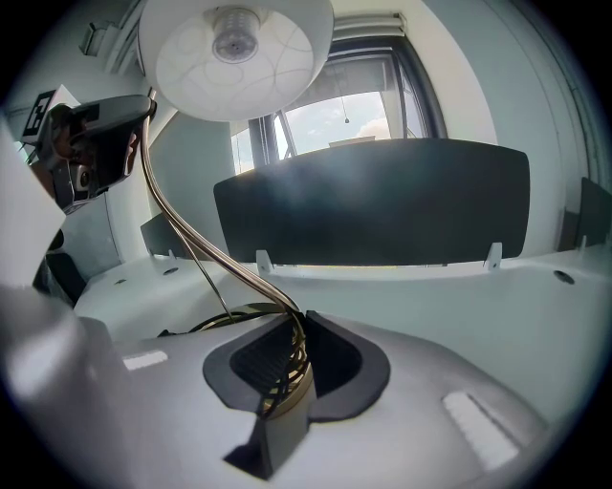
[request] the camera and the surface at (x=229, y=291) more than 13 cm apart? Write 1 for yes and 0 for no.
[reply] 1
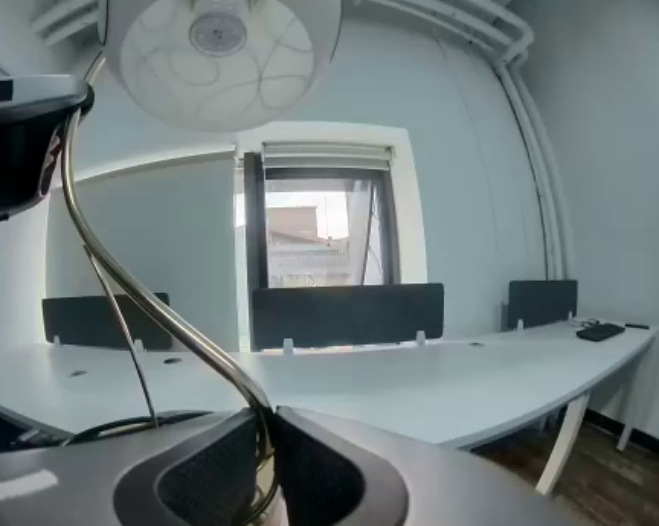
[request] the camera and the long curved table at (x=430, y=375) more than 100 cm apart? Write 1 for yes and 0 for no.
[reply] 0
